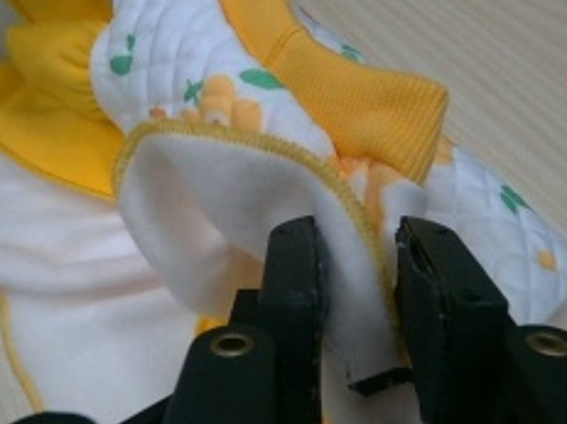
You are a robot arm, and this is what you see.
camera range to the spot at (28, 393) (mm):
176
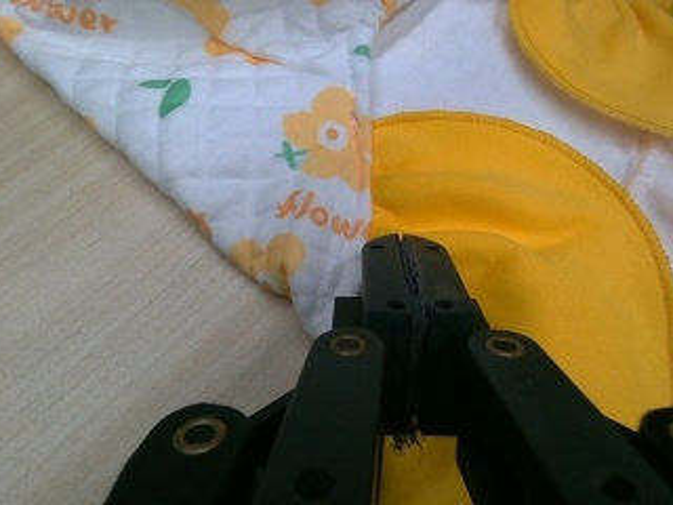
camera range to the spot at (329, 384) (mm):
63
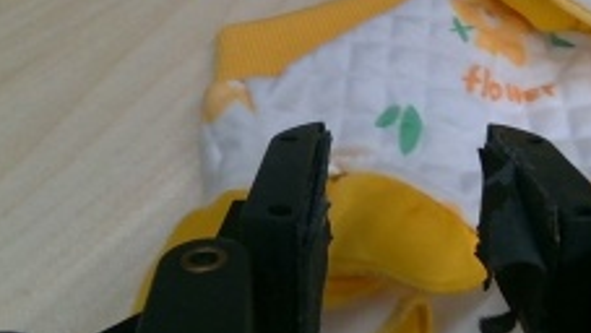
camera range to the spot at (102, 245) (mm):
155
